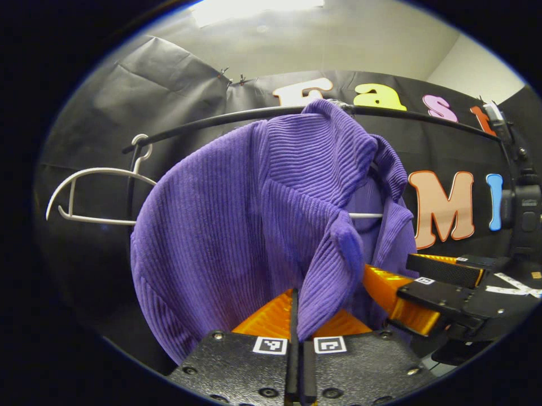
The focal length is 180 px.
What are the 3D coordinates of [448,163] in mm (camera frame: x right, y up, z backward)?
(619, 169, -392)

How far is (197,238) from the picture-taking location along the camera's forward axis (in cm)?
10.4

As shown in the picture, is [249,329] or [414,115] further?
[414,115]

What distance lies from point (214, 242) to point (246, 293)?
0.05 m

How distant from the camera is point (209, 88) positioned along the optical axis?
62.2 cm

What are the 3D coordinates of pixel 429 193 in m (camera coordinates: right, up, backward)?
(0.496, 0.037, -0.407)

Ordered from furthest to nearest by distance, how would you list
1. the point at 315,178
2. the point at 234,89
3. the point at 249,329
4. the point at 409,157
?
the point at 234,89 > the point at 409,157 > the point at 315,178 > the point at 249,329

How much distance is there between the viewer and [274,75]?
0.74m

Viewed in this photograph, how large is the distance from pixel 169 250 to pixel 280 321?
0.08m

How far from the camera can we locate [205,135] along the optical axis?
59.6 cm

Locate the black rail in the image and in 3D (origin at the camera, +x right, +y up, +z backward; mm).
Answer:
(189, 127), at (-134, 133, -241)

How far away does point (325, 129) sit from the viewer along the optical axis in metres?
0.12

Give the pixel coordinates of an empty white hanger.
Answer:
(94,189)

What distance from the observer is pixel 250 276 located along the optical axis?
12.1 centimetres

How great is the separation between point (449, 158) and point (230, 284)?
76.6 centimetres

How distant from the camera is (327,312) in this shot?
0.07 m

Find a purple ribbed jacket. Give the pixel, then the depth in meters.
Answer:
(235, 214), 0.115 meters

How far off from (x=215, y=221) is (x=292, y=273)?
67 millimetres

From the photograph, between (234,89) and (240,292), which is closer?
(240,292)

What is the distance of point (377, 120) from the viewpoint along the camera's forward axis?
509mm
